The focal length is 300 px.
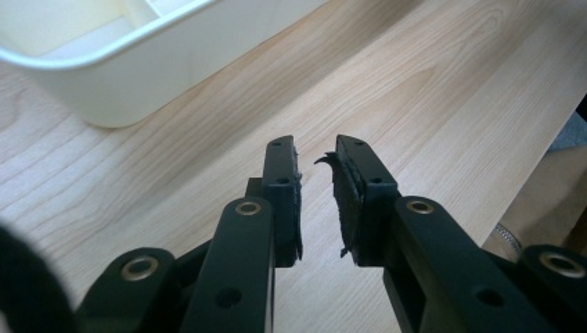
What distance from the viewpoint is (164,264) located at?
60 mm

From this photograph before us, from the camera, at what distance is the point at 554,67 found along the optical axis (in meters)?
0.293

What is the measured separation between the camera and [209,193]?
0.569 ft

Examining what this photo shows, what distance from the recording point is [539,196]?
0.264 metres

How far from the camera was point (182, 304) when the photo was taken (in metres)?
0.061

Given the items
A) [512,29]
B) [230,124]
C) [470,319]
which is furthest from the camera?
[512,29]

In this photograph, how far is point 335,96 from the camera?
0.698 feet

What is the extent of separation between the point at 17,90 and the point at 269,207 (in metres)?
0.169

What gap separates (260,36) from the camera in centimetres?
18.7

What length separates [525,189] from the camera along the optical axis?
266 millimetres

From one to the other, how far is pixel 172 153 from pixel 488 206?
23.0 centimetres

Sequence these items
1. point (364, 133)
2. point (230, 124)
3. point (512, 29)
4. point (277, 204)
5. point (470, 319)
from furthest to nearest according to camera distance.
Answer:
point (512, 29) > point (364, 133) > point (230, 124) > point (277, 204) > point (470, 319)

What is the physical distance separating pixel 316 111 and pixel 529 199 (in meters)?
0.212

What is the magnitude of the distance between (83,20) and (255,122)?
113 mm

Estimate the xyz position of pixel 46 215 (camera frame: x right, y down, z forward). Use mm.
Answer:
(-123, 24, 148)

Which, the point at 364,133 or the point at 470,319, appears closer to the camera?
the point at 470,319

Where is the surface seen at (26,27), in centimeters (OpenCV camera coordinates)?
(-14.0, -7.3, 15.7)

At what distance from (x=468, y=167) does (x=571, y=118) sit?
201 millimetres

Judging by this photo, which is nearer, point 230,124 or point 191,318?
point 191,318

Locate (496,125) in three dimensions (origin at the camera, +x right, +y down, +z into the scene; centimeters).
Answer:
(17.1, -3.5, 25.2)

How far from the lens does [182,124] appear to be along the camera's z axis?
0.583 feet

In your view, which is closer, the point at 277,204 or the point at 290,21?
the point at 277,204

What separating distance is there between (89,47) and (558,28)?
422 millimetres
